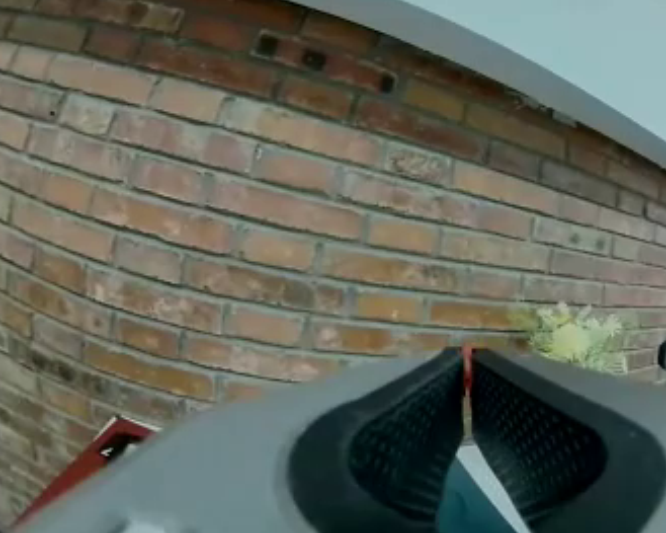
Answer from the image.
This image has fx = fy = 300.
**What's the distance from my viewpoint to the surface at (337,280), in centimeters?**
About 49.1 centimeters

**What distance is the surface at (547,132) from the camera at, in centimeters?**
About 44.6 centimeters

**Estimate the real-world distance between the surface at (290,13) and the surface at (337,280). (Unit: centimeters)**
About 43.3 centimeters

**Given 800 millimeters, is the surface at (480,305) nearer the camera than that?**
Yes

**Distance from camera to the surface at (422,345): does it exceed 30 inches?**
No

